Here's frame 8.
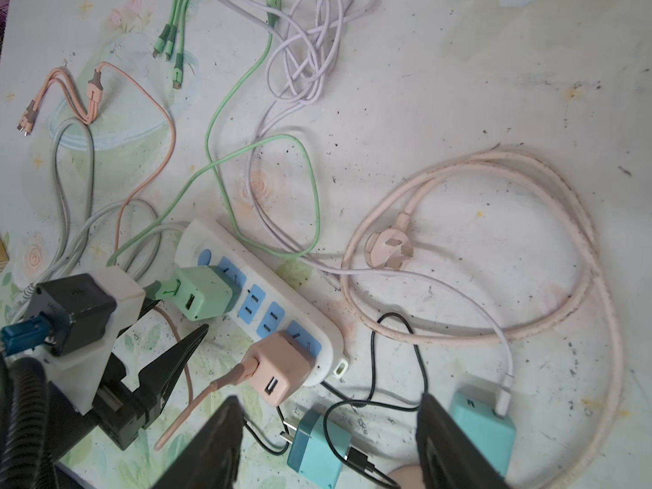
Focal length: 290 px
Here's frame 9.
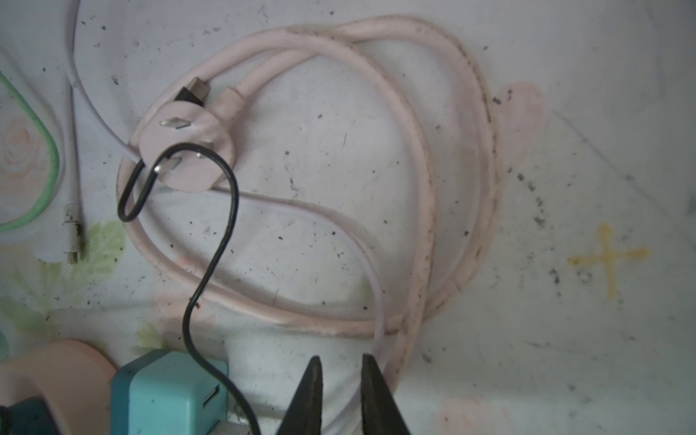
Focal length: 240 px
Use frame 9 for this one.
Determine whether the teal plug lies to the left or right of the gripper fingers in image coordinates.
left

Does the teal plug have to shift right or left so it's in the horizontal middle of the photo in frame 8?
left

